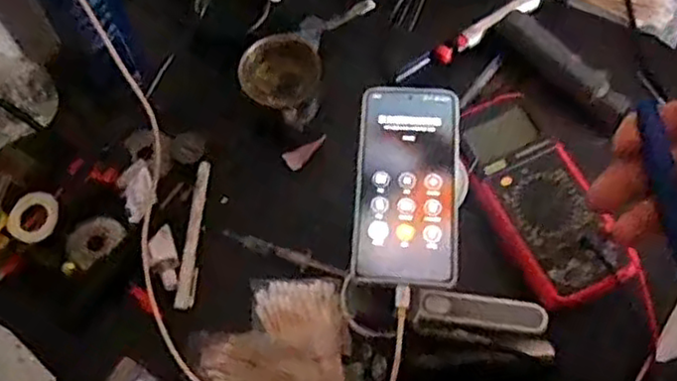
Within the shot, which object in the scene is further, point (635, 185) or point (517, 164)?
point (517, 164)

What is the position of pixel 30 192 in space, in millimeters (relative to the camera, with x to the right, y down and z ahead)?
(-259, 2, 592)

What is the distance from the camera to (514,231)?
1.886 feet

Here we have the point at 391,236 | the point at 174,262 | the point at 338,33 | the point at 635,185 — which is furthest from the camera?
the point at 338,33

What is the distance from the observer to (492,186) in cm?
58.2

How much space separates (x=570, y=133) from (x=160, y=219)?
0.375m

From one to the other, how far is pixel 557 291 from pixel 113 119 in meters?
0.443

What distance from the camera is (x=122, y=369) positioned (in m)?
0.558

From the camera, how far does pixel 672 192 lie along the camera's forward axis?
32.3 cm

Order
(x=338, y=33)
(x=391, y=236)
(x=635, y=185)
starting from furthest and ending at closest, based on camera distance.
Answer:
(x=338, y=33) → (x=391, y=236) → (x=635, y=185)

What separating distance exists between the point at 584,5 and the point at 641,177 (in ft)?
1.353

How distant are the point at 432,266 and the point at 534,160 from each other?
0.148 m

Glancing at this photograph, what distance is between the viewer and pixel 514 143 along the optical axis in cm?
60.1

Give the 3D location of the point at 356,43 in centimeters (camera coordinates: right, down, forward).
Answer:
(1.8, -14.2, 67.8)

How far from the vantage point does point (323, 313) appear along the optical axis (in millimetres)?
560

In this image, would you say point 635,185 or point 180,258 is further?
point 180,258

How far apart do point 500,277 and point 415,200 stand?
0.362 ft

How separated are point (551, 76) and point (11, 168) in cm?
48.5

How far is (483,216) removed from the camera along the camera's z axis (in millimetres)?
590

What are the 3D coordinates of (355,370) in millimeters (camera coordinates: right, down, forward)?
(13, 137, 536)

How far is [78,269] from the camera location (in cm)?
57.2

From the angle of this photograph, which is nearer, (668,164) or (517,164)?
(668,164)

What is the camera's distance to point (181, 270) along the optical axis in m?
0.580
